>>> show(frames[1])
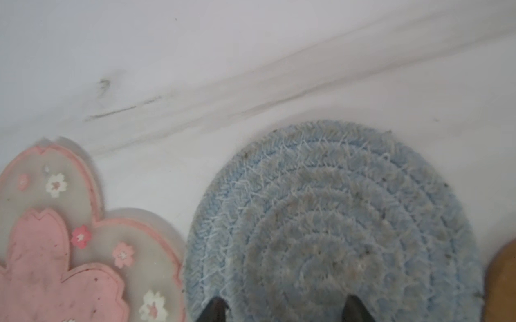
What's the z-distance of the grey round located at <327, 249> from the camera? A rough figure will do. 0.10 m
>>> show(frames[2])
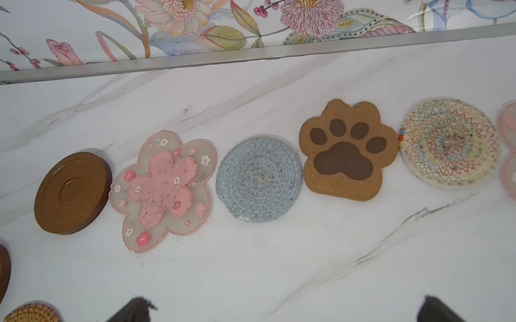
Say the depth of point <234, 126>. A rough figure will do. 0.38 m
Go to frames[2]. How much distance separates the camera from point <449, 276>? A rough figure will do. 0.25 m
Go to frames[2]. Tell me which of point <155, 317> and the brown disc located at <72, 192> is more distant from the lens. the brown disc located at <72, 192>
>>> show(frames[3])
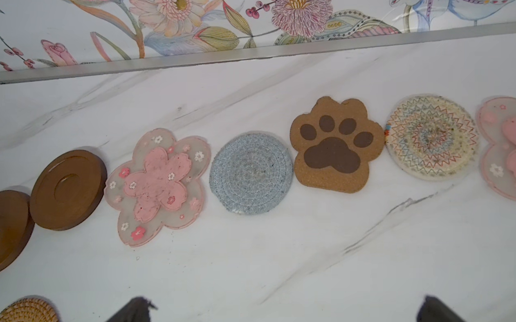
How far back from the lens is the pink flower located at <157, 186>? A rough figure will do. 0.38 m
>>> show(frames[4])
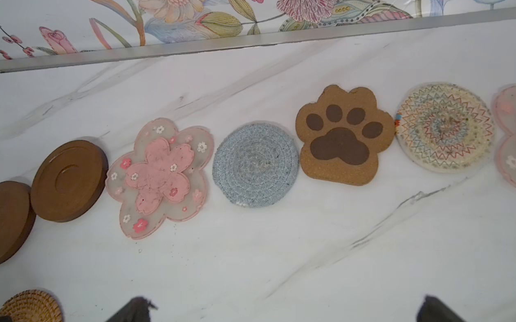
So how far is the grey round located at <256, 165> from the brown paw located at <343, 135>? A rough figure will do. 0.11 m
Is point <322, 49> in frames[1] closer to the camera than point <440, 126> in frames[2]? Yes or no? yes
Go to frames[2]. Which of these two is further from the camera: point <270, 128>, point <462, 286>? point <270, 128>
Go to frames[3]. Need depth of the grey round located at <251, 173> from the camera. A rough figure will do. 0.35 m
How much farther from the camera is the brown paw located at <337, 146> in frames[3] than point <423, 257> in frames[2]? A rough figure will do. 0.07 m
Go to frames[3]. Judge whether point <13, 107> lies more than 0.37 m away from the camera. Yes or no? yes
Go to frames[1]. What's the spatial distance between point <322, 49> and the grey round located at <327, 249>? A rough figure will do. 0.08 m
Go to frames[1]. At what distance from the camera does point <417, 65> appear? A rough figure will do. 0.10 m
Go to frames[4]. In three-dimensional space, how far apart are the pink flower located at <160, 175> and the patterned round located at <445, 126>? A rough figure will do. 0.35 m
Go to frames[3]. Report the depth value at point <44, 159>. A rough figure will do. 0.45 m
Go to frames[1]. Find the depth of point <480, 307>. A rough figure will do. 0.09 m
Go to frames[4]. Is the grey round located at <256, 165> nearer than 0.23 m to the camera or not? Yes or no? no
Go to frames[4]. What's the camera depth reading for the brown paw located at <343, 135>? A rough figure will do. 0.32 m
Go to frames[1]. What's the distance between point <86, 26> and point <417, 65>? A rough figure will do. 0.16 m
